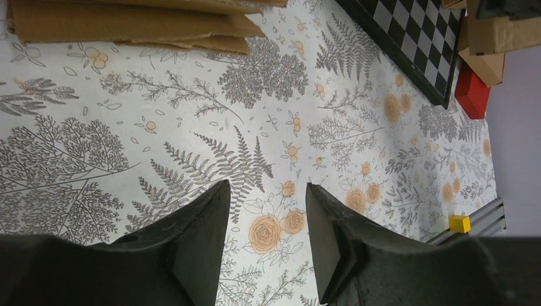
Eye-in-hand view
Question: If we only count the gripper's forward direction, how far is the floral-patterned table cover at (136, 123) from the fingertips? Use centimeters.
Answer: 9.0 centimeters

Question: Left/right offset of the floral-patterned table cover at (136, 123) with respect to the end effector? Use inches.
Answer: 4.5 inches left

